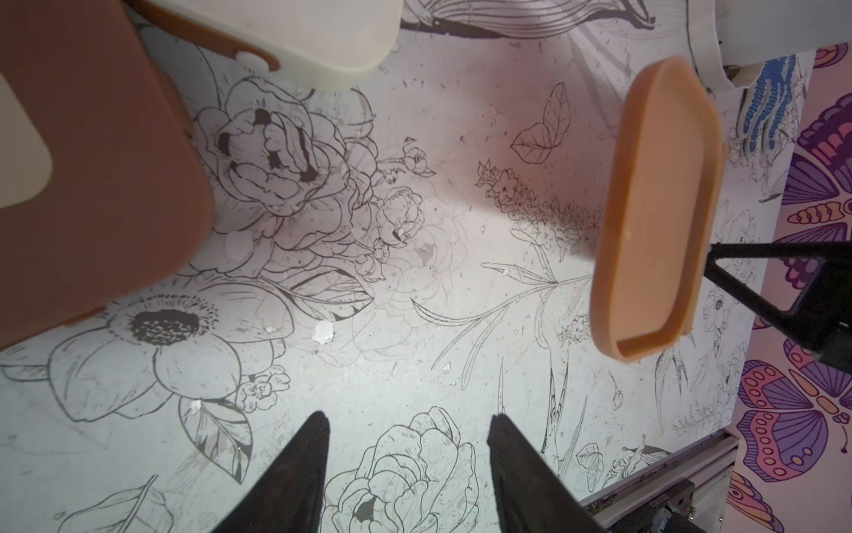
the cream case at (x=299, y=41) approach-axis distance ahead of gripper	2.9 inches
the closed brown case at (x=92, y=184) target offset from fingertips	left by 3.8 inches; up by 2.6 inches; forward by 1.1 inches
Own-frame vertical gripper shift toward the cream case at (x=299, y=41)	up
